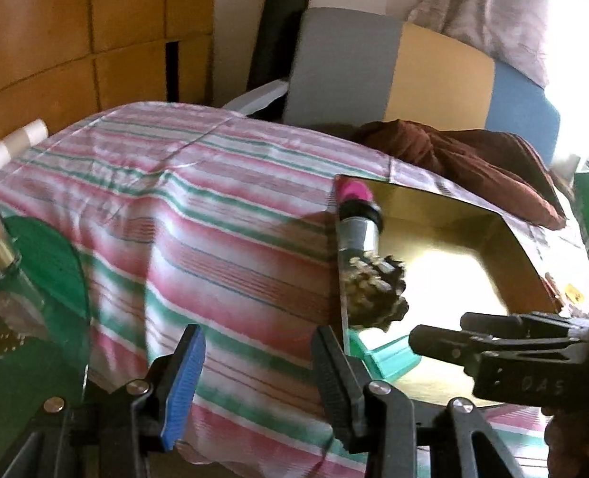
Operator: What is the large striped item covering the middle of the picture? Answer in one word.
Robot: Bedspread
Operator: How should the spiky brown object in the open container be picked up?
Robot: Gently, without crushing its spikes.
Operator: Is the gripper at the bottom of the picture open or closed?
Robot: The gripper is open.
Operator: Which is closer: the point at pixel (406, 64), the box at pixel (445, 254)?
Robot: box
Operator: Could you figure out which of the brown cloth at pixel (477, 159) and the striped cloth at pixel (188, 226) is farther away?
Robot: brown cloth
